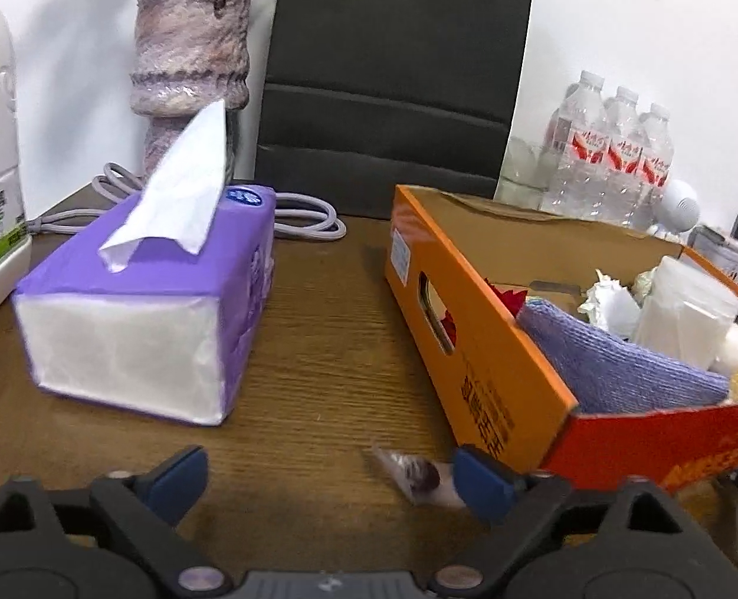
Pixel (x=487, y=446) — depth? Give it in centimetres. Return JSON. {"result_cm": 16}
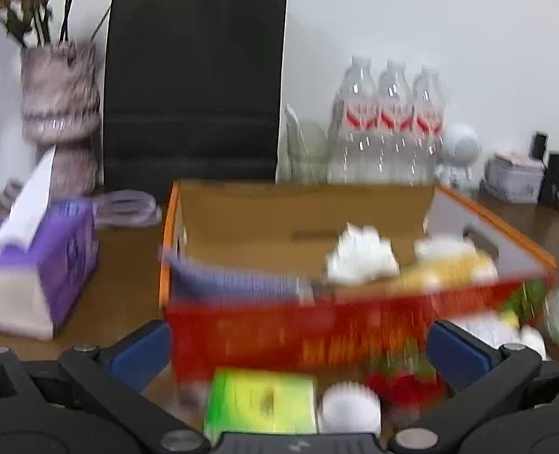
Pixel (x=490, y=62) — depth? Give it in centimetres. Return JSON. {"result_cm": 66}
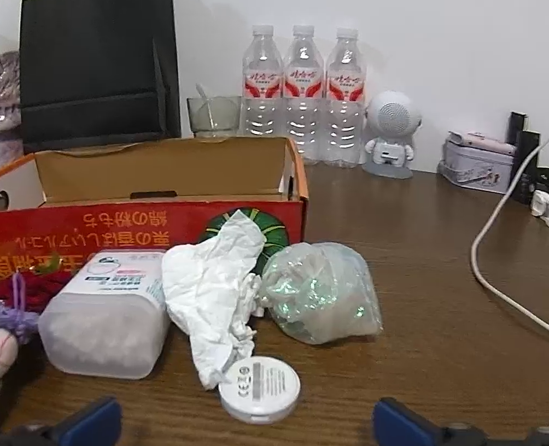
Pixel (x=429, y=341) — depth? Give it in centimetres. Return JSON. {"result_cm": 24}
